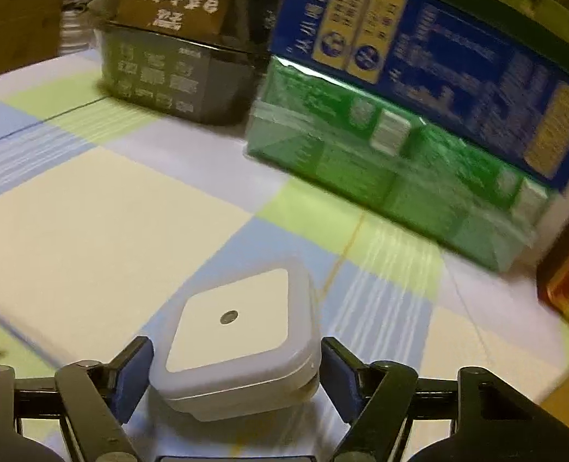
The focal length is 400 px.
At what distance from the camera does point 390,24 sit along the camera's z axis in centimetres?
27.3

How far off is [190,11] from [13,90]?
0.691ft

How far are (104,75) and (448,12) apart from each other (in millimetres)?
330

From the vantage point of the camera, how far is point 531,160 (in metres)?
0.280

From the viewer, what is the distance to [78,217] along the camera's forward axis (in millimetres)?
234

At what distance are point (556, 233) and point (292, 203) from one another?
0.274m

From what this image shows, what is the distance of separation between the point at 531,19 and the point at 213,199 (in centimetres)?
27.7

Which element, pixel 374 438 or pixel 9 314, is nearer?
pixel 374 438

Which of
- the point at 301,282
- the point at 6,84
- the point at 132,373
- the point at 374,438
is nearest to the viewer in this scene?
the point at 374,438

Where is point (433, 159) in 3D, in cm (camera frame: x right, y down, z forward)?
(11.7, -5.6, 30.3)

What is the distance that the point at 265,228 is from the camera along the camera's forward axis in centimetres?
28.3

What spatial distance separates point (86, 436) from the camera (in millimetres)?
59

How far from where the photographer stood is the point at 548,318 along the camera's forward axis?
1.021ft

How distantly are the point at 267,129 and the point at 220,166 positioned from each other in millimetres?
51

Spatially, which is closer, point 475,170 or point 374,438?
point 374,438

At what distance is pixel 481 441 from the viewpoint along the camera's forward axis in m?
0.060

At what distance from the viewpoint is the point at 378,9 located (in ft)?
0.886

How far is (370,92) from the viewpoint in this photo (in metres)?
0.304

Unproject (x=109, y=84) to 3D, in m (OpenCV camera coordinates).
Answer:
(-0.176, -0.154, 0.374)

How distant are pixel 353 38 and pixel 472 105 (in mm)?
104

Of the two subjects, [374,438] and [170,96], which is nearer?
[374,438]

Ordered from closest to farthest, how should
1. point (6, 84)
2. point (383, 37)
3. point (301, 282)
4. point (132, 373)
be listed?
1. point (132, 373)
2. point (301, 282)
3. point (383, 37)
4. point (6, 84)

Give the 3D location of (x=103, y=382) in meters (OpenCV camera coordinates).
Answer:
(-0.045, 0.038, 0.091)
